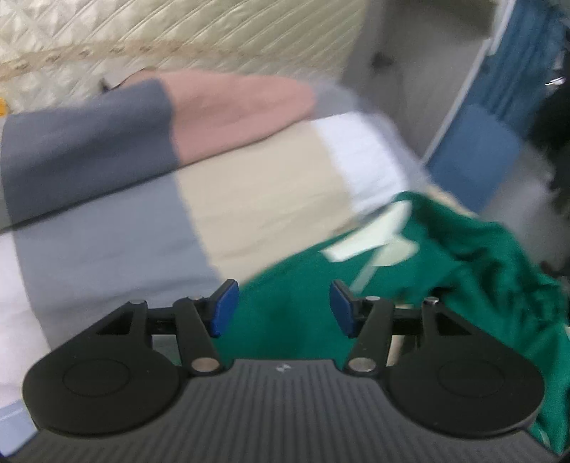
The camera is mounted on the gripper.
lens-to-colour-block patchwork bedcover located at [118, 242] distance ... 18.2 cm
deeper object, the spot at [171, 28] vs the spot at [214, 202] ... The spot at [171, 28]
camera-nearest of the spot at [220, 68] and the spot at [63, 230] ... The spot at [63, 230]
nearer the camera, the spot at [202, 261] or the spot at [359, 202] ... The spot at [202, 261]
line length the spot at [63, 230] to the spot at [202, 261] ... 12.6 cm
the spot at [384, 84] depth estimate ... 112.6 cm
